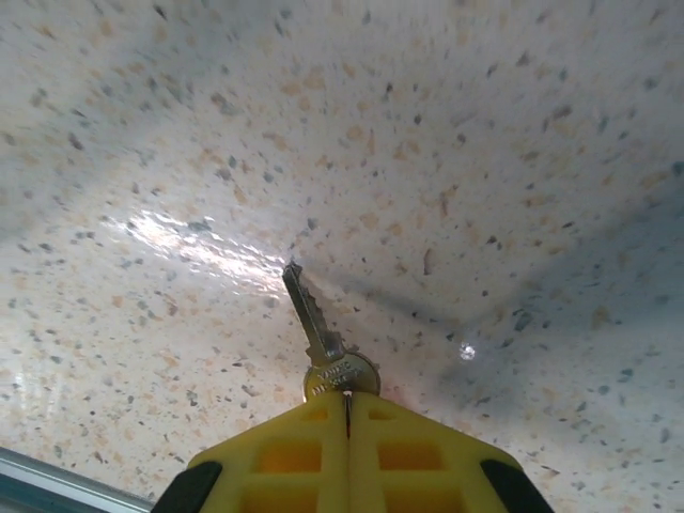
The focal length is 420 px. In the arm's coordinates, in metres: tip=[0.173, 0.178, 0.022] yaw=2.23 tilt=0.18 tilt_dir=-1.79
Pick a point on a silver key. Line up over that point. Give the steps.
Silver key: pixel (319, 326)
Where the gripper would land: (355, 385)
Gap right in the image: about -0.009 m
Gap up in the image: about 0.015 m
Image right, in the arm's axes = (cos(yaw), sin(yaw)) = (cos(2.23), sin(2.23)) = (-0.612, 0.790)
Image up, in the arm's axes = (-sin(yaw), cos(yaw)) = (-0.790, -0.612)
Move = gap right * image right + gap up * image up = -0.009 * (-0.612, 0.790) + 0.015 * (-0.790, -0.612) = (-0.006, -0.016) m
Target = tip + move = (0.173, 0.178) + (-0.006, -0.016) = (0.167, 0.162) m
Length of the move = sqrt((-0.006)^2 + (-0.016)^2) = 0.017 m
Lined up before the move (within 0.02 m)? 0.017 < 0.02, so yes
